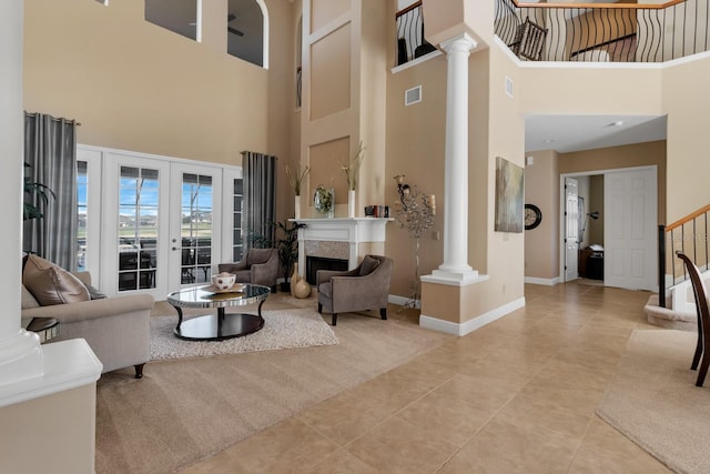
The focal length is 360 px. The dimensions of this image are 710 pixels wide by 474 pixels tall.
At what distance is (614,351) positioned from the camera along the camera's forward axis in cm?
358

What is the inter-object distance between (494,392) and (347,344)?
152cm

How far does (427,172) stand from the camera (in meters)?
5.36

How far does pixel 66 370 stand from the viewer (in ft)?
4.25

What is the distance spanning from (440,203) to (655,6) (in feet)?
13.8

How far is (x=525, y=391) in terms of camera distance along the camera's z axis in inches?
106

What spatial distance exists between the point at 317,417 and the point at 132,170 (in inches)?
202

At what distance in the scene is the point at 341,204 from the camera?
5.87m

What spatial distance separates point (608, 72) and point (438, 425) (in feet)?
19.1

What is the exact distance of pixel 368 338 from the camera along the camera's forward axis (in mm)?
3951

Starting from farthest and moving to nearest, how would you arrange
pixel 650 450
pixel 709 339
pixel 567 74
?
pixel 567 74, pixel 709 339, pixel 650 450

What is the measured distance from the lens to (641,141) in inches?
269

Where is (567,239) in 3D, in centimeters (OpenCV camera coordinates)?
(479, 5, 809)

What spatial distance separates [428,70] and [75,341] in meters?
5.33

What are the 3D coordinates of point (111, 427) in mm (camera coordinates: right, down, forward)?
(-1459, 1143, 2152)

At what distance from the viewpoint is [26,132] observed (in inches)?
179

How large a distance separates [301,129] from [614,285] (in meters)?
7.11

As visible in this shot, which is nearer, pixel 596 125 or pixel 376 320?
pixel 376 320

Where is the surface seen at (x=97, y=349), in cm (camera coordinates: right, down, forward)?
(-186, 81, 259)

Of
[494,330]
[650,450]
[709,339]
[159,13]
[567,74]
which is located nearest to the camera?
[650,450]

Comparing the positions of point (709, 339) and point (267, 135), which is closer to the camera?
point (709, 339)

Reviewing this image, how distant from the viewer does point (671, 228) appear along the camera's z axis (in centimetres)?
463

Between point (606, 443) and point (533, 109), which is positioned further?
point (533, 109)
